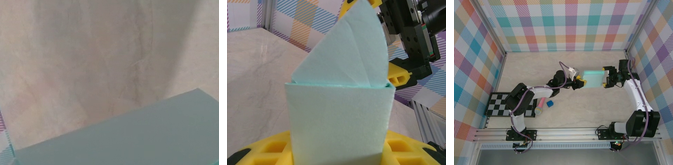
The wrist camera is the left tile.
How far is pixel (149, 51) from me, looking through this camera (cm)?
28.0 cm from the camera.
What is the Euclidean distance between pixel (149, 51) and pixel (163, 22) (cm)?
Roughly 3.7 cm in a straight line.
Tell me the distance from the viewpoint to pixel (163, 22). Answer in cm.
25.2 cm, roughly.
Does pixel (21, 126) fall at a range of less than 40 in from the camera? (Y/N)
Y
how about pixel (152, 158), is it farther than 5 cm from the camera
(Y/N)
Y
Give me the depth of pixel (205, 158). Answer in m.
0.110 m or so.
